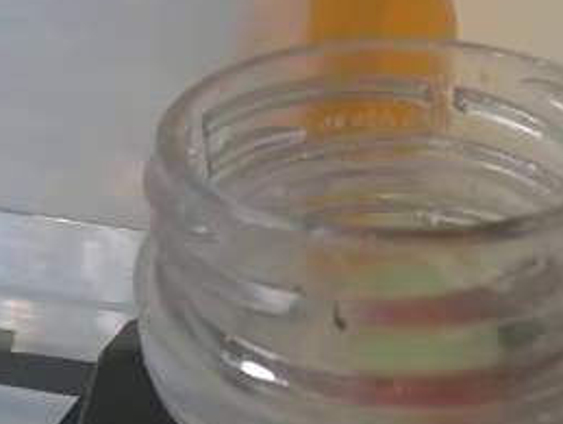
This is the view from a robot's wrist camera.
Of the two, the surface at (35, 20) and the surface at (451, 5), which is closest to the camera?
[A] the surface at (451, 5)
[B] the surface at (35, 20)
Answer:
B
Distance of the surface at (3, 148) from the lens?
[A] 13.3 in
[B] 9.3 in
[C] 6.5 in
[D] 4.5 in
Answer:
A
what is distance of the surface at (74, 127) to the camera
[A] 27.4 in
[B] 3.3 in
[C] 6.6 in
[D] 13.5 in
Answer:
D
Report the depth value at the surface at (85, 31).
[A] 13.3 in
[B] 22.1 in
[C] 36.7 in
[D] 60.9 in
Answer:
A
